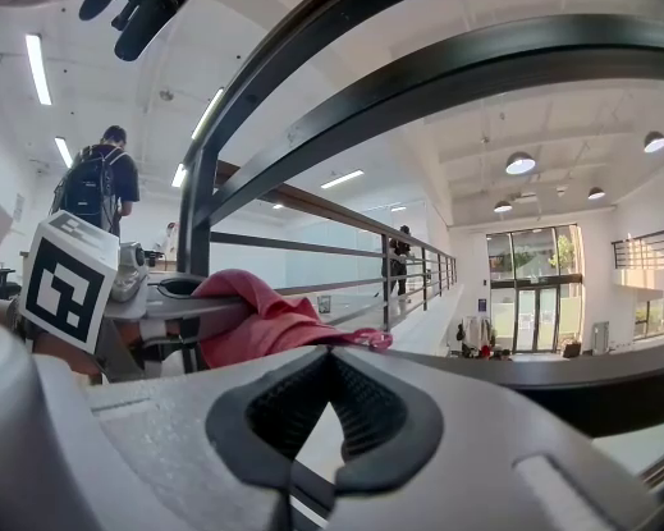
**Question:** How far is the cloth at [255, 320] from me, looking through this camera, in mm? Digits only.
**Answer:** 172

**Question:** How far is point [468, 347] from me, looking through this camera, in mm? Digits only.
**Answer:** 5367

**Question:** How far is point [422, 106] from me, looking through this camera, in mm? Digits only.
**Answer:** 94

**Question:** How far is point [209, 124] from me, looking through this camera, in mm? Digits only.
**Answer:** 303

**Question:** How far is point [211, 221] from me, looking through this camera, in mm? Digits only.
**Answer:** 316

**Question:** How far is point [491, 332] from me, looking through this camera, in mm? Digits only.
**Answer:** 5094

